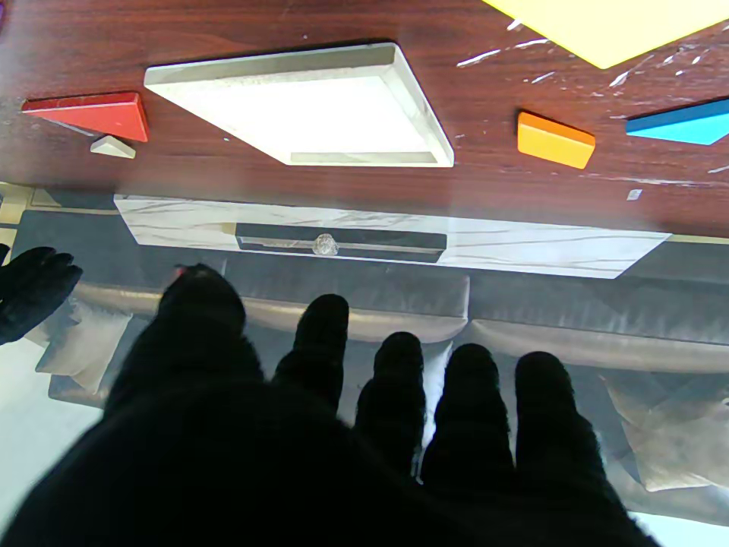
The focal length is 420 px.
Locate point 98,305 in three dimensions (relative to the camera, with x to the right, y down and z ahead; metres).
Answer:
(-0.485, 0.057, 0.742)

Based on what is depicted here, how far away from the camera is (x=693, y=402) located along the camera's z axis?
1.915 feet

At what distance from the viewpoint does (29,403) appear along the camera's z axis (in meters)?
0.729

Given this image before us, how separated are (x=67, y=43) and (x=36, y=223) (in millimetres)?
681

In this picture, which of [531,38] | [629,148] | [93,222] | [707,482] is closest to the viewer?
[531,38]

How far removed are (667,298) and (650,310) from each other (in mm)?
28

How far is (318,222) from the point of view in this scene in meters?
0.675

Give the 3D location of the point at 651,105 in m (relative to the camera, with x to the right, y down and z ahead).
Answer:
(0.157, -0.092, 0.227)

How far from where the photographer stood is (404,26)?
0.181 metres

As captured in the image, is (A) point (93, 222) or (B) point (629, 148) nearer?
(B) point (629, 148)

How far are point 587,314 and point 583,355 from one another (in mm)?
61

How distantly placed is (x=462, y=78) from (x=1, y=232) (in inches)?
35.58

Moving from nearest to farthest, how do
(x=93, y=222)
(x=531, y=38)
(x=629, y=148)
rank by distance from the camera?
(x=531, y=38)
(x=629, y=148)
(x=93, y=222)

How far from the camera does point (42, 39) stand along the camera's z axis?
21.9 centimetres

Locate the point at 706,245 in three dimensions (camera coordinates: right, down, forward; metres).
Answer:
(0.487, -0.039, 0.594)

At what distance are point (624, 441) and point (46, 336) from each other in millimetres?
966

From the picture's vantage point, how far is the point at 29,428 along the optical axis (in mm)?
725

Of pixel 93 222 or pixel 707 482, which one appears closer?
pixel 707 482

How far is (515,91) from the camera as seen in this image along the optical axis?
0.228 m

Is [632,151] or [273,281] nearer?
[632,151]

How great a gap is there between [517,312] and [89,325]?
0.742 meters

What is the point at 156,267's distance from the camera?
2.468ft

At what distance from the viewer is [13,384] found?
0.736 metres
